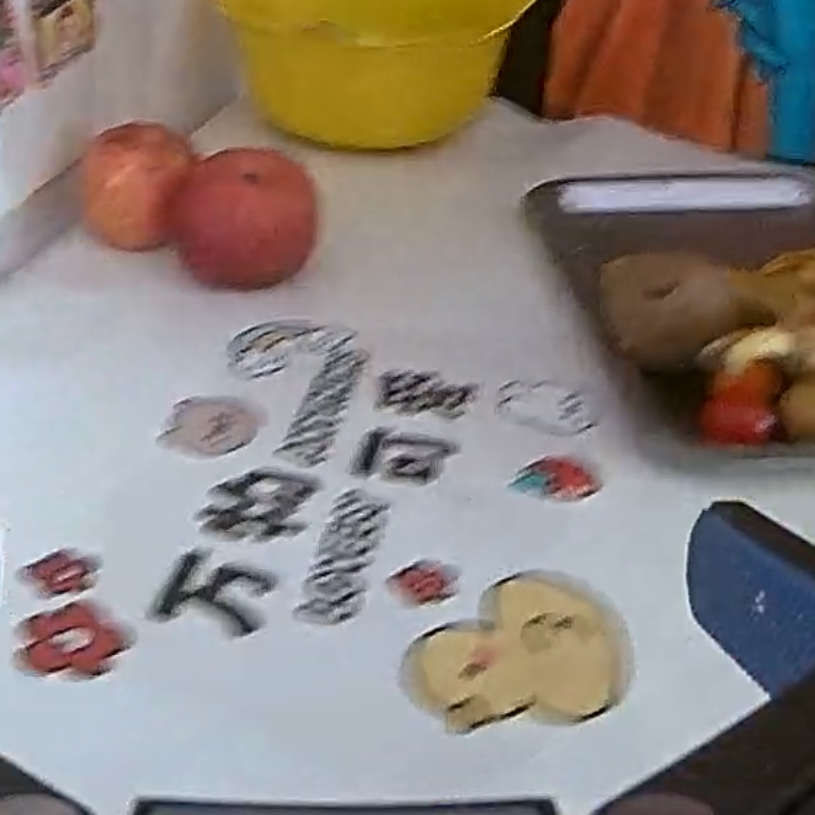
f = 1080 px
> Horizontal direction for moving the blotchy orange-red apple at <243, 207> to the metal tray at <737, 220>? (left/right)
Format: JSON
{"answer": "right"}
> The metal tray at <737, 220> stays put; if you carried the yellow bowl at <364, 76> there, would you move it right or left across the image? Format: JSON
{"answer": "right"}
> Is the blotchy orange-red apple too wide to fit between the fingers when they open to 0.04 meters? Format: JSON
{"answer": true}
